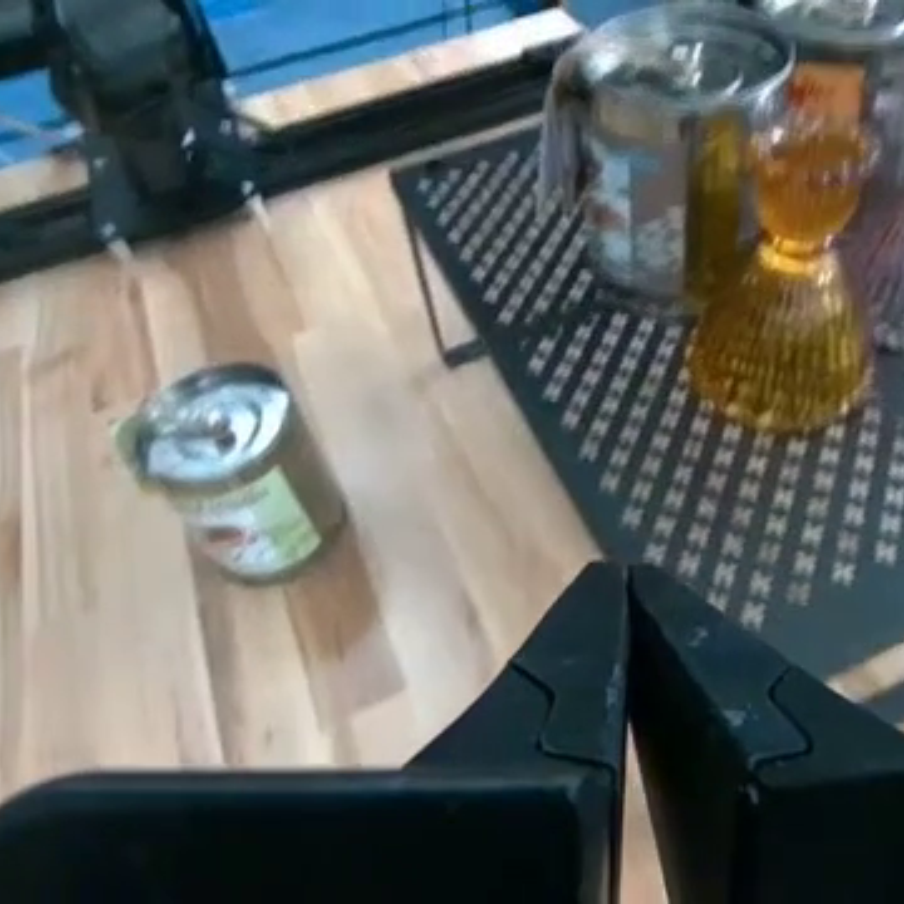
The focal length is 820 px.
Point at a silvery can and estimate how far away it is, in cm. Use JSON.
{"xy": [217, 443], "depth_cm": 37.1}
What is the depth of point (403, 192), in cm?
39.8
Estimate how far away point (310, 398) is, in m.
0.504
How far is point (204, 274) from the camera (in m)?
0.592
